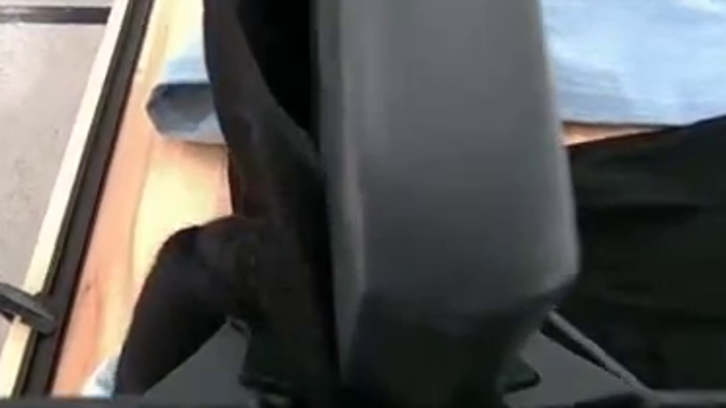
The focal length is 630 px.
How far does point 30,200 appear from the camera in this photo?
1.51 meters

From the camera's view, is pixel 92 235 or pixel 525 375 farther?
pixel 92 235

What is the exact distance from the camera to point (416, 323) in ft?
0.19

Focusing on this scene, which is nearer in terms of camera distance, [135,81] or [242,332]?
[242,332]

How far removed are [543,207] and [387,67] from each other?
0.02m

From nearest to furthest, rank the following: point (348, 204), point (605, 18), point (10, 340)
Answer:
1. point (348, 204)
2. point (10, 340)
3. point (605, 18)

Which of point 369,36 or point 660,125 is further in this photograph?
point 660,125

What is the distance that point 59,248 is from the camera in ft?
1.60

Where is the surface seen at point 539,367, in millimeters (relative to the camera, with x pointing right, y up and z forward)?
(18, -17, 68)

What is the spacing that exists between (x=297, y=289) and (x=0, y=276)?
61.89 inches

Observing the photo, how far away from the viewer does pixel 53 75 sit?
5.721ft

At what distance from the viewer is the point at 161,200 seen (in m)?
0.53

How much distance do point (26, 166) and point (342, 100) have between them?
1743 mm

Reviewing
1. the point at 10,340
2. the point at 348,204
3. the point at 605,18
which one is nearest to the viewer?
the point at 348,204

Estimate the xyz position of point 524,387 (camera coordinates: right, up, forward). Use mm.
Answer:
(15, -18, 64)

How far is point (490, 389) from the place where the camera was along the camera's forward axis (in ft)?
0.21

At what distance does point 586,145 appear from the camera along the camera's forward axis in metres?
0.56

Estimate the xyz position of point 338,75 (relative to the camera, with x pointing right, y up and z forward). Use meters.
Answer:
(-0.003, 0.013, 0.064)

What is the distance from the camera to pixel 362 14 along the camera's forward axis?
0.203ft

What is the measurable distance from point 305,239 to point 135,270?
45.3 cm

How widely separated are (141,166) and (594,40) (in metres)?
0.44

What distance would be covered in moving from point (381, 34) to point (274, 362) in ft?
0.11

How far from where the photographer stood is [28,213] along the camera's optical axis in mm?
1489
